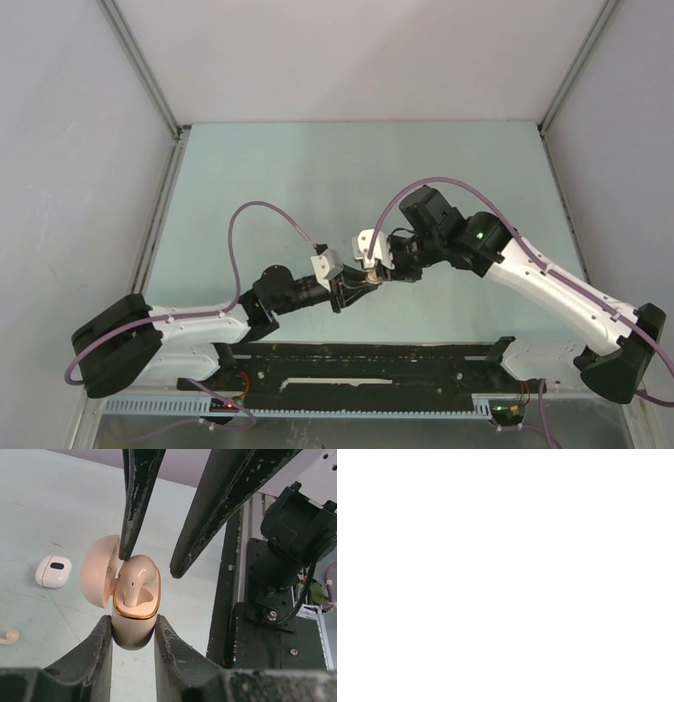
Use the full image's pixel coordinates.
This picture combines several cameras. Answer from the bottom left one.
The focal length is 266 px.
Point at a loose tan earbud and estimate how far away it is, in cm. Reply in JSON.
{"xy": [6, 637], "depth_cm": 30.8}
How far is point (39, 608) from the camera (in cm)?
35.0
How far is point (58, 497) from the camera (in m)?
0.532
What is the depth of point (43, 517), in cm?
48.1
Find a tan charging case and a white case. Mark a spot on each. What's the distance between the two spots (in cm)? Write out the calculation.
Tan charging case: pixel (135, 631), depth ≈ 12.4 cm
White case: pixel (52, 570), depth ≈ 36.6 cm
Gap across the image ≈ 12.7 cm
Depth gap = 36.6 - 12.4 = 24.2 cm
Distance = √(gap across the image² + depth gap²) = √(12.7² + 24.2²) = 27.3 cm
